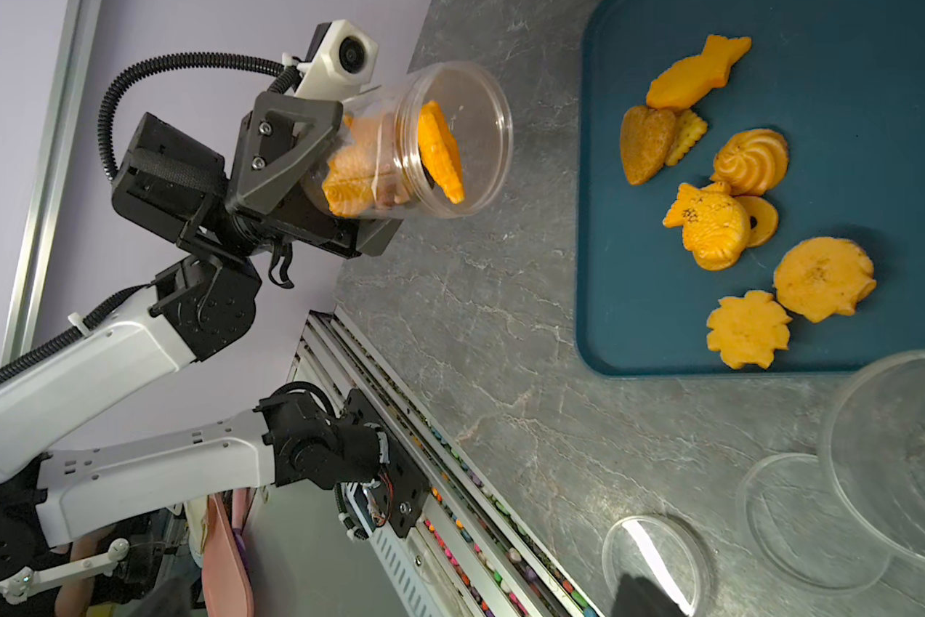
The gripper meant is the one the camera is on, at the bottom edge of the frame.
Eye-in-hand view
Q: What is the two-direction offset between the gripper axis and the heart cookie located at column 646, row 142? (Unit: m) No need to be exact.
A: right 0.17 metres / up 0.05 metres
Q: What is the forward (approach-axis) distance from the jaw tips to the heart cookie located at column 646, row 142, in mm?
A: ~304 millimetres
